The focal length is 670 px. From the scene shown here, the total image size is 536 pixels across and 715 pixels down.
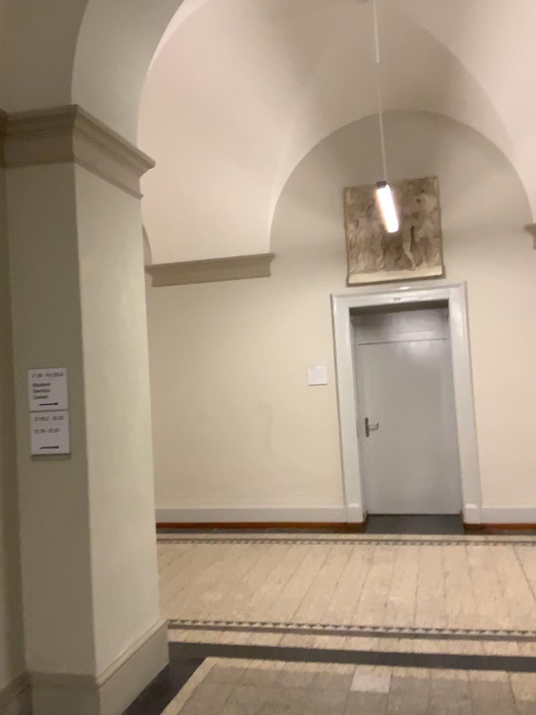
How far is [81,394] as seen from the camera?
327cm

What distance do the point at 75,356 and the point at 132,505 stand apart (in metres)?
0.97

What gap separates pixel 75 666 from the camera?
3202 millimetres

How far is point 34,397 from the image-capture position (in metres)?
3.32

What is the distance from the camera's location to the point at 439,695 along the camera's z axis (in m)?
3.44

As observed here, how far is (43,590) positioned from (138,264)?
189cm

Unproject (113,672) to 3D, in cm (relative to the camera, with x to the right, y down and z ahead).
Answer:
(-77, 157, 339)

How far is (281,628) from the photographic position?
175 inches

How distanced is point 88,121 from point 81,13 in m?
0.52

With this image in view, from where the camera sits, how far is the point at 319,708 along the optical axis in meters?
3.37

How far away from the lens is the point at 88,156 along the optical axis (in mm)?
3535

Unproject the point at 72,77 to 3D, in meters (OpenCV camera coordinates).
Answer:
(-0.99, -1.42, 3.38)

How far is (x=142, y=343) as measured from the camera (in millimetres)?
3956

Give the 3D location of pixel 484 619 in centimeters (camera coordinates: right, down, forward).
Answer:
(139, 168, 438)

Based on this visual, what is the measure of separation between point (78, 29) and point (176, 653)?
140 inches

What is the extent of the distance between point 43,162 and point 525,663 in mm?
3699

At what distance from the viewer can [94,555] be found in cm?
329
